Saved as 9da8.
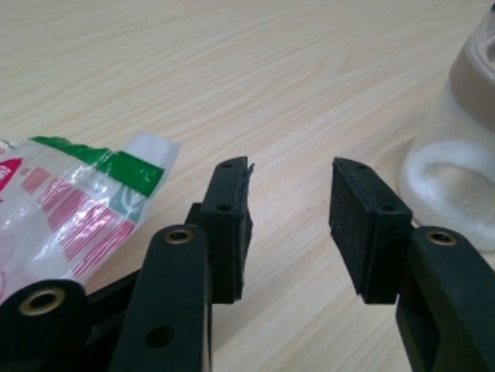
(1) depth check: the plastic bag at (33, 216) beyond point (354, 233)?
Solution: yes
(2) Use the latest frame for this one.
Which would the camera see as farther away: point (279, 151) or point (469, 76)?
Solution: point (279, 151)
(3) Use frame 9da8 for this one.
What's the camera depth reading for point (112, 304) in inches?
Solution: 2.8 inches
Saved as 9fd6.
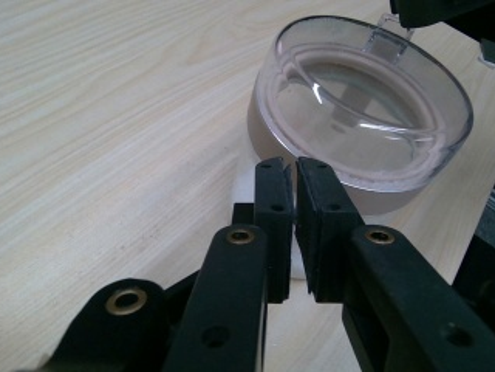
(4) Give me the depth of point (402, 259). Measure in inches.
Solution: 2.5 inches
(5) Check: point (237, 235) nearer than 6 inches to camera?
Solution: yes
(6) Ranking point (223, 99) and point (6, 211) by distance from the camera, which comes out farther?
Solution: point (223, 99)
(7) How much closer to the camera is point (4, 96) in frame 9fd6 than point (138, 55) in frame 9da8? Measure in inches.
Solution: 3.4 inches
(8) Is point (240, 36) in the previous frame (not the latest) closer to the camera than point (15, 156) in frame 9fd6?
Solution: no
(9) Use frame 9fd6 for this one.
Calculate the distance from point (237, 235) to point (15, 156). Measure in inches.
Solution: 7.2 inches
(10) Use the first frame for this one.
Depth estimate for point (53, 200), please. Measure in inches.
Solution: 5.3 inches
